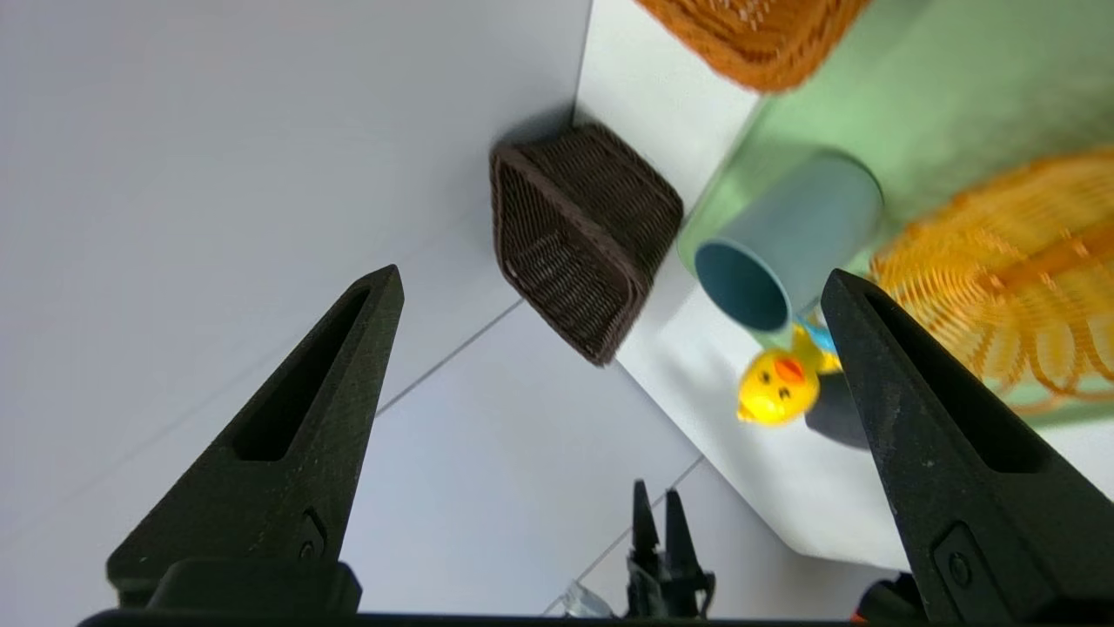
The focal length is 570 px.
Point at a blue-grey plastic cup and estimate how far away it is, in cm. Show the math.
Pixel: (802, 229)
Edge pixels: (719, 306), (874, 179)
Apparent size = sqrt((874 - 719)**2 + (306 - 179)**2) = 200 px
Actual size ~ 11.8 cm
Distance = focal length * actual size / apparent size = 570 * 11.8 / 200 = 33.6 cm
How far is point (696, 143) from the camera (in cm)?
45.8
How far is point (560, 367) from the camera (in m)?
0.96
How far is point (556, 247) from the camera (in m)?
0.76
